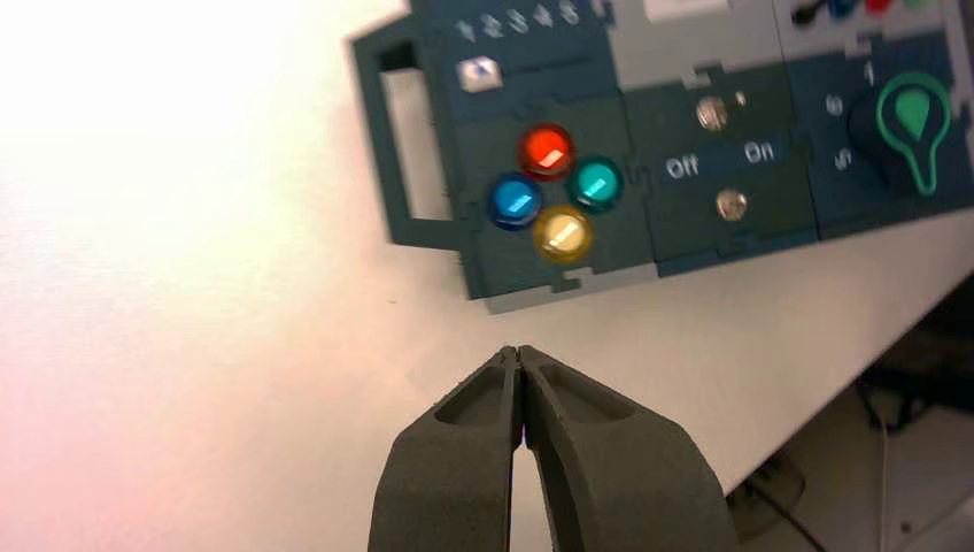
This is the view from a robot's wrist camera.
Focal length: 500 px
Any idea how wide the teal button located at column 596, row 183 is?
The teal button located at column 596, row 183: about 2.8 centimetres.
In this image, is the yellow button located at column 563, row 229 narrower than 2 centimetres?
no
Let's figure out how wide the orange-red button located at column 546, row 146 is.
3.0 centimetres
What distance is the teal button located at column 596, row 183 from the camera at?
Depth: 27.8 centimetres.
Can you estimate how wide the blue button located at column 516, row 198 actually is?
It's about 2.8 centimetres across.
